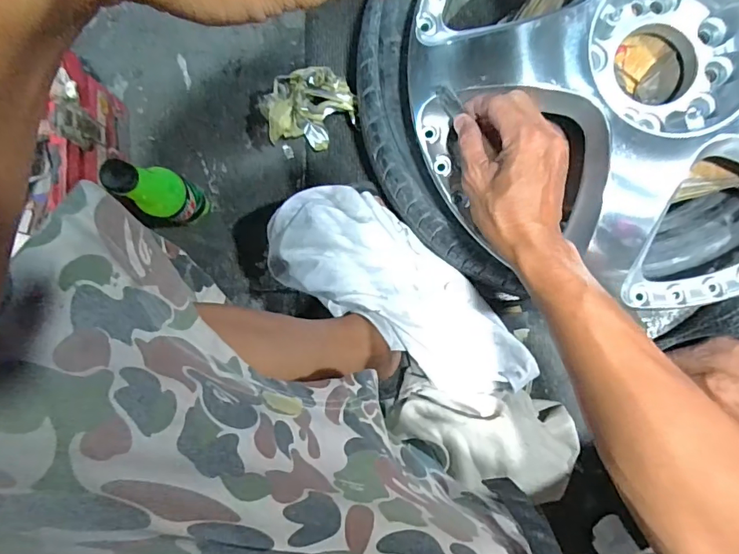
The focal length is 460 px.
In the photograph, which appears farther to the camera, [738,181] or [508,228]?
[738,181]

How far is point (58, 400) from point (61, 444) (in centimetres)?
1.7

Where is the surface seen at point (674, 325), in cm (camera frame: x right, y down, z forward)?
(41.5, 6.7, 63.0)

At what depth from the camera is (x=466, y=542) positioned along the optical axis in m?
0.26

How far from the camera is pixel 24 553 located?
0.17 m

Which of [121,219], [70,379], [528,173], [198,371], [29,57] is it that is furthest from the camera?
[528,173]

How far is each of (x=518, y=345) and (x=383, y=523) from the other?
32.3cm

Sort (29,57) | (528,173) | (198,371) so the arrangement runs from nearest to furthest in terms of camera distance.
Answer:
(29,57) → (198,371) → (528,173)

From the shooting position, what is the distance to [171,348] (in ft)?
0.80

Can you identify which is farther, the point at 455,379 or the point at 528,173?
the point at 455,379

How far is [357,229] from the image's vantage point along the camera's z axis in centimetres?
52.9

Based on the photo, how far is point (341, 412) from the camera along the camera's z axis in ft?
1.05

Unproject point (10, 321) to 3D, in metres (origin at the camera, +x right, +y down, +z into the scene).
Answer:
(-0.139, 0.017, 0.180)

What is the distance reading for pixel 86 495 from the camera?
0.18 m

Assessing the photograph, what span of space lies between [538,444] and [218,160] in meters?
0.55

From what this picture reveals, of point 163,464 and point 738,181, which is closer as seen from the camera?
point 163,464

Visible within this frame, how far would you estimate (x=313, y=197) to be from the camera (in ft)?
1.81

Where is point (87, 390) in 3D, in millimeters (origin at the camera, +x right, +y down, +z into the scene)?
(-116, 47, 190)

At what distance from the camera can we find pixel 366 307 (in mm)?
496

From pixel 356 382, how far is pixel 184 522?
0.549 ft

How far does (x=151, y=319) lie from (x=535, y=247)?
10.49 inches

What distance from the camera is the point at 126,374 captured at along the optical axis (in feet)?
0.68

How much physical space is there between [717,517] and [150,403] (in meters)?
0.30
